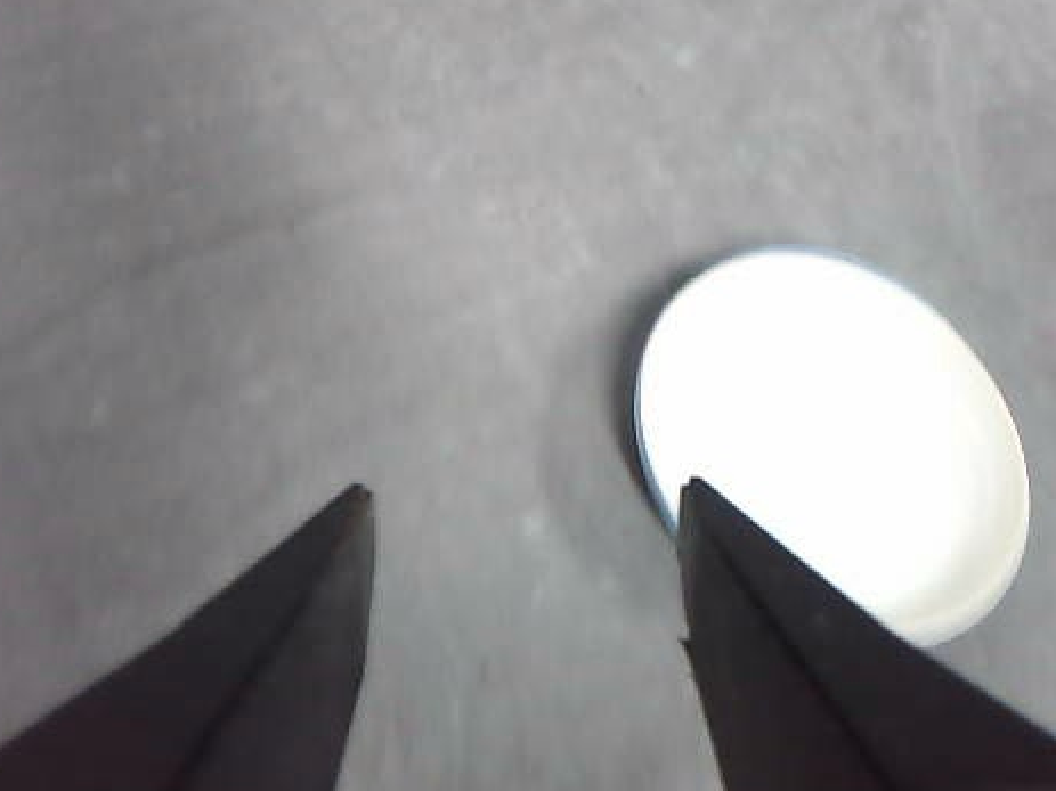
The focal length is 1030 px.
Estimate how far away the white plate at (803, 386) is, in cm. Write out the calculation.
True size ≈ 20.6 cm
Edge pixels: (648, 338), (1028, 522)
Apparent size = √((1028 − 648)² + (522 − 338)²) = 422 px
Depth = focal length × true size ÷ apparent size = 1030 × 20.6 ÷ 422 = 50.3 cm
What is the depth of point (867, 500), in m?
0.53
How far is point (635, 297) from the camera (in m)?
0.56
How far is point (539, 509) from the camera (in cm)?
49.8
